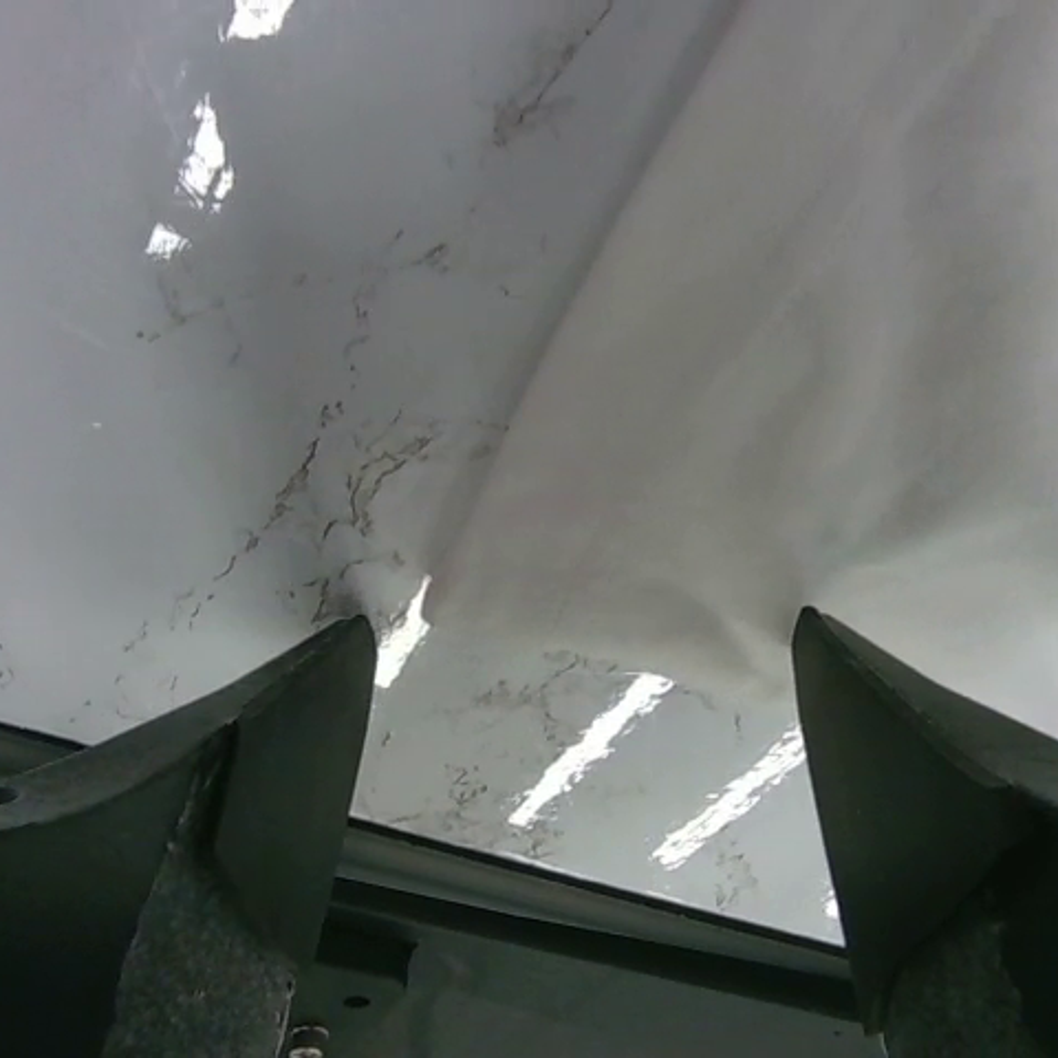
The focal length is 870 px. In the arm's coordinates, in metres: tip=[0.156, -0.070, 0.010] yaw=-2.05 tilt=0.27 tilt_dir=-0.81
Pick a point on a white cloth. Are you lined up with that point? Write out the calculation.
White cloth: pixel (915, 351)
Where the gripper would land: (575, 617)
Gap right in the picture ~ 0.051 m
Gap up in the picture ~ 0.050 m
Picture right, in the arm's axes = (cos(yaw), sin(yaw)) = (cos(-2.05), sin(-2.05)) = (-0.461, -0.887)
Picture up, in the arm's axes = (-sin(yaw), cos(yaw)) = (0.887, -0.461)
Move = gap right * picture right + gap up * picture up = 0.051 * (-0.461, -0.887) + 0.050 * (0.887, -0.461) = (0.021, -0.068) m
Goal = tip + move = (0.156, -0.070) + (0.021, -0.068) = (0.177, -0.138) m
Distance to move = sqrt(0.021**2 + (-0.068)**2) = 0.071 m
Lined up (within 0.02 m)? 0.071 >= 0.02, so no
